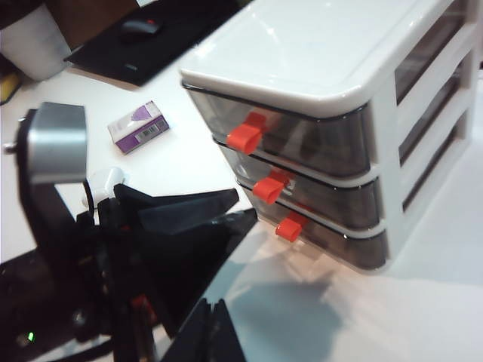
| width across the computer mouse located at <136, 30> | 48 millimetres. |
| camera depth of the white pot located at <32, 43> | 795 millimetres. |
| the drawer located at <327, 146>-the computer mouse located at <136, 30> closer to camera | The drawer. |
